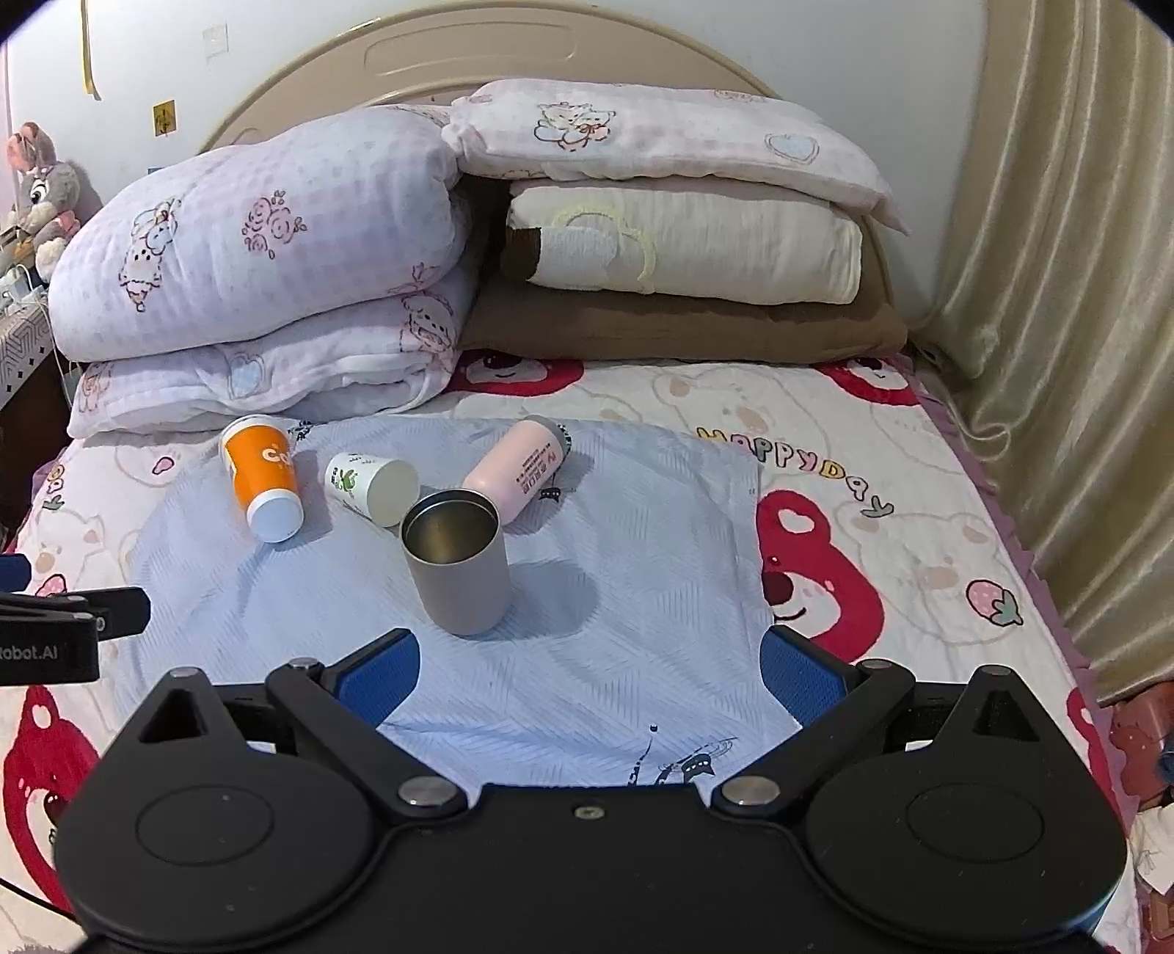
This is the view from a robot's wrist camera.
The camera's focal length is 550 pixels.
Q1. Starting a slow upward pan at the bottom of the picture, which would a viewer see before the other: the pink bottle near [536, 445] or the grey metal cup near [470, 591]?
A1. the grey metal cup

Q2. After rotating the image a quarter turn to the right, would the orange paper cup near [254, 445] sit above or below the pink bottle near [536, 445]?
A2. above

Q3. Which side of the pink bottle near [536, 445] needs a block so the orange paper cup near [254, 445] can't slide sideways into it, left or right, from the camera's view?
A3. left

